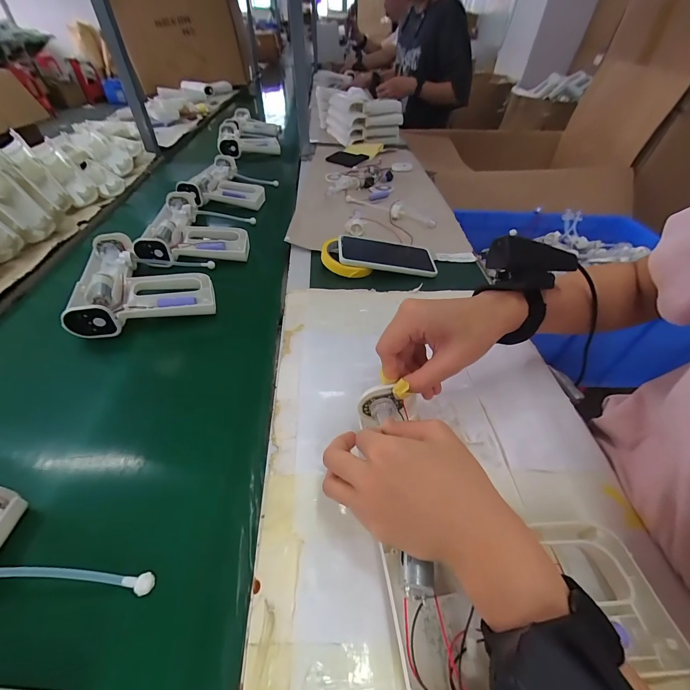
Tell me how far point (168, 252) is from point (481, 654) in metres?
0.638

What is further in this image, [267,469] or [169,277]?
[169,277]

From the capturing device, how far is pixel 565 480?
1.017 feet

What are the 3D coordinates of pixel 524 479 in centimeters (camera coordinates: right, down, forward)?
(17.3, 12.9, 31.0)

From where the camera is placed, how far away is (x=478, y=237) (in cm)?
84.4

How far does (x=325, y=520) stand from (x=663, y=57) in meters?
1.502

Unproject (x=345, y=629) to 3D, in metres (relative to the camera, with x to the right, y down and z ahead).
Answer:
(0.001, 0.200, 0.227)

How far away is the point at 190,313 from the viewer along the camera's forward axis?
466mm

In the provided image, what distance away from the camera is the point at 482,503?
0.641 ft

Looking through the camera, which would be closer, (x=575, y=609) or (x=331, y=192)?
(x=575, y=609)

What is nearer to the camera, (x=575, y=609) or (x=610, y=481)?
(x=575, y=609)

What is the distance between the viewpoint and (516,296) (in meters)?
0.278

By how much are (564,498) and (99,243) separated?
74.6 cm

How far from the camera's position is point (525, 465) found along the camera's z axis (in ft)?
1.042

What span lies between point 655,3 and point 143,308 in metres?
1.484

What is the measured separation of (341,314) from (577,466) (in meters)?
0.322

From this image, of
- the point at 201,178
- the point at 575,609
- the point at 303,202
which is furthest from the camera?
the point at 201,178

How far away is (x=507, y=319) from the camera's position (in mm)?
274

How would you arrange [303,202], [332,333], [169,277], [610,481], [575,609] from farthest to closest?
1. [303,202]
2. [169,277]
3. [332,333]
4. [610,481]
5. [575,609]

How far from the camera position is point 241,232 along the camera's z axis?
61.6 centimetres

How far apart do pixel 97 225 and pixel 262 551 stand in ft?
2.684

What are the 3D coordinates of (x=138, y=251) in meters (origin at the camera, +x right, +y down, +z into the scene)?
(-0.349, -0.159, 0.538)

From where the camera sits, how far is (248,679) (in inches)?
8.26
